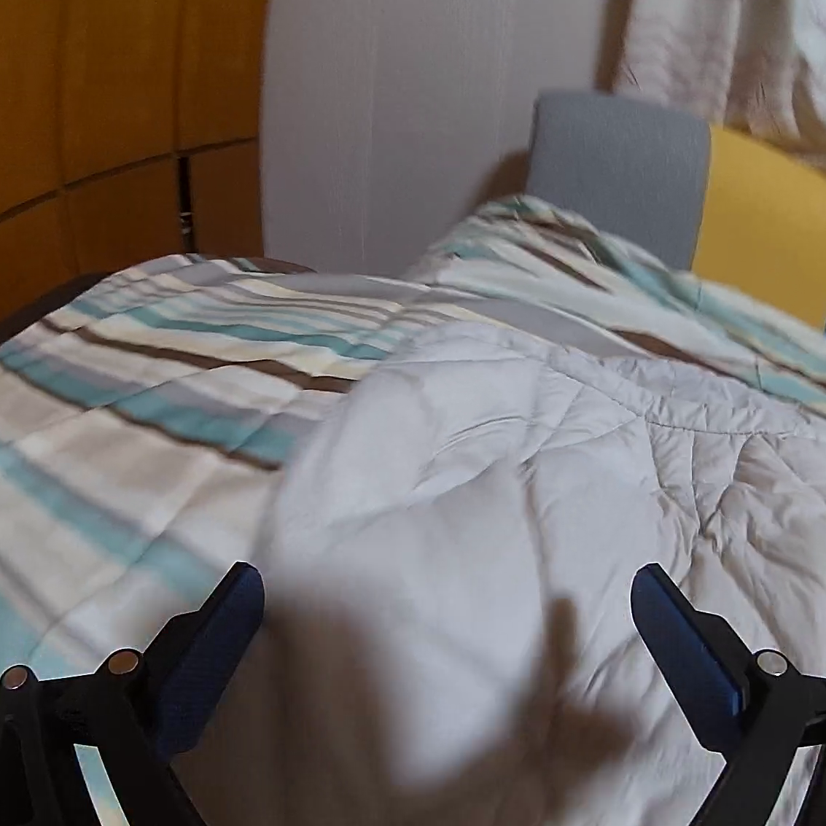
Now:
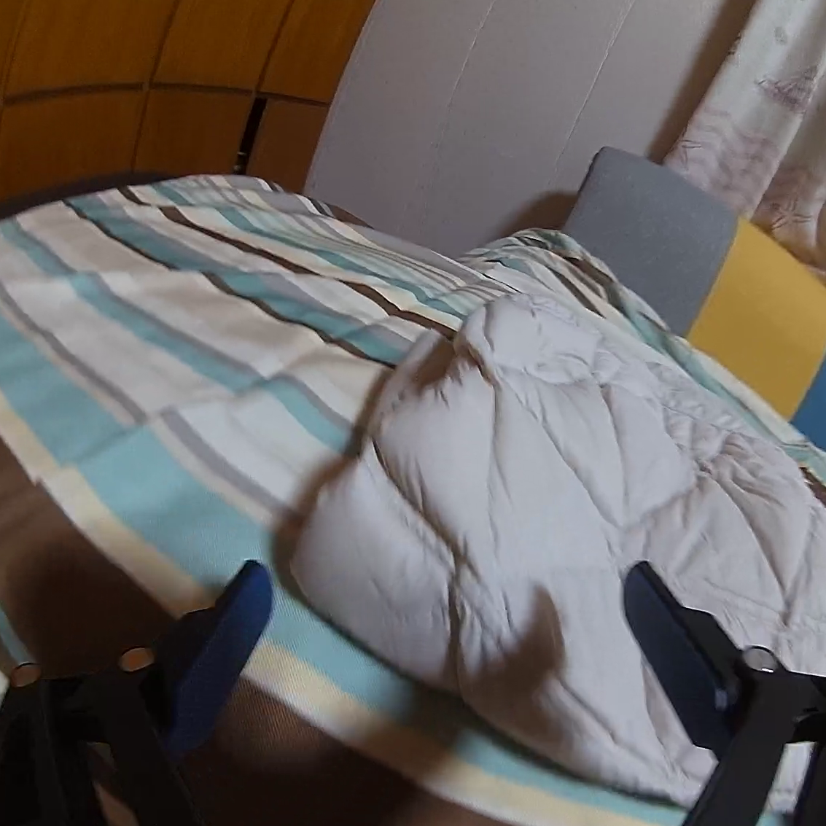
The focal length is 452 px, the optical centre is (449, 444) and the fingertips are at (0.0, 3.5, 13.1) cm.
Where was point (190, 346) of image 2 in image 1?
[92, 512]
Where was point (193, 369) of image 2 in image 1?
[92, 545]
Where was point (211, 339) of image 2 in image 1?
[110, 496]
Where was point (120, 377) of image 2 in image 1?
[34, 571]
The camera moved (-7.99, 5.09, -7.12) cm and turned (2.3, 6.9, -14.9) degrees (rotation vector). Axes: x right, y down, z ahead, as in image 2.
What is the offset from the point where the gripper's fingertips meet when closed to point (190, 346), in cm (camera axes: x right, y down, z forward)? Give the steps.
In image 1: (92, 512)
Lens distortion: too large to triangulate
Estimated depth ≈ 25.0 cm
Right of the camera ≈ -16.6 cm
Down from the camera ≈ -6.2 cm
From the fingertips = (right, down, depth) - fingertips = (-16.6, -6.2, 25.0) - (0.0, 3.5, 13.1) = (-16.6, -9.7, 11.9) cm
Between the fingers? no
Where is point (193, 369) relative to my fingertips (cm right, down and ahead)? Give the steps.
In image 1: (92, 545)
Lens distortion: too large to triangulate
Estimated depth ≈ 23.6 cm
Right of the camera ≈ -15.3 cm
Down from the camera ≈ -4.4 cm
From the fingertips = (right, down, depth) - fingertips = (-15.3, -4.4, 23.6) - (0.0, 3.5, 13.1) = (-15.3, -7.9, 10.5) cm
Between the fingers? no
